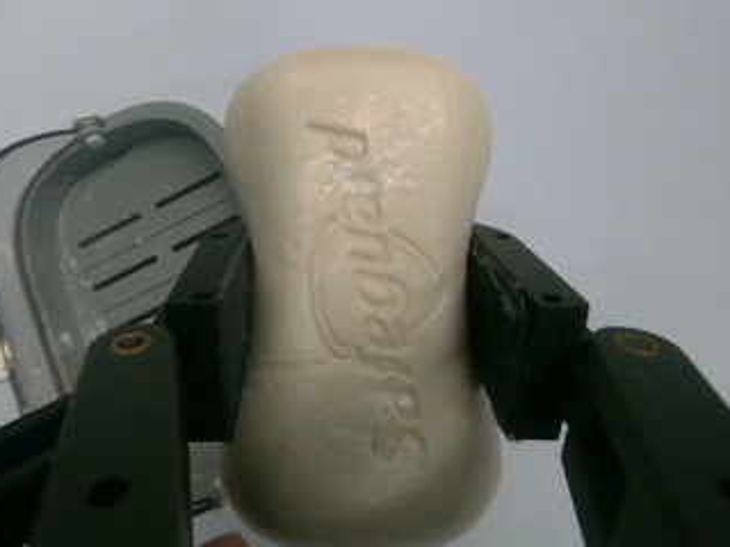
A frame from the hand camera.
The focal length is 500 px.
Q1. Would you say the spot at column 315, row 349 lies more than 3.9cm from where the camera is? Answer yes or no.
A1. yes

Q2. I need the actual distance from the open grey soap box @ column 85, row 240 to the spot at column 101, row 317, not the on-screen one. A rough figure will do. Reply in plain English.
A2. Roughly 3cm in a straight line.

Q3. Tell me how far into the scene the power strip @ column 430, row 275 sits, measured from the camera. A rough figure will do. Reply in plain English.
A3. I can't see the power strip here.

